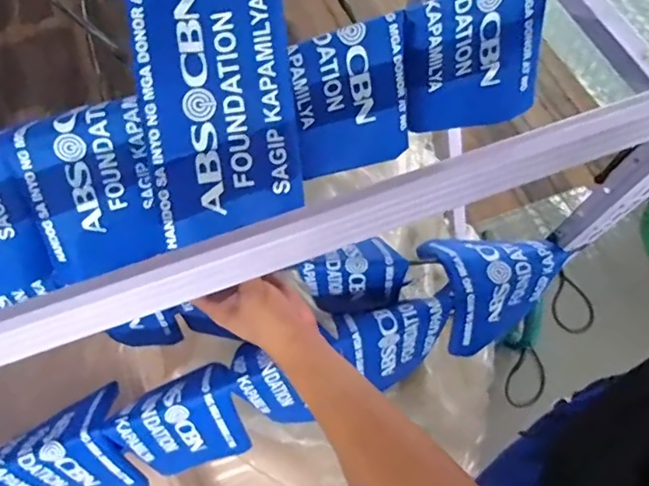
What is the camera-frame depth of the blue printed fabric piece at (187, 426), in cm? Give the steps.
Edge pixels: (104, 431), (232, 390)
Physical size across the line of sight ≈ 18.8 cm
Size in pixels = √((232 − 104)² + (431 − 390)²) = 134 px
Focal length ≈ 500 px
Depth = focal length × physical size / size in pixels = 500 × 18.8 / 134 = 70.1 cm
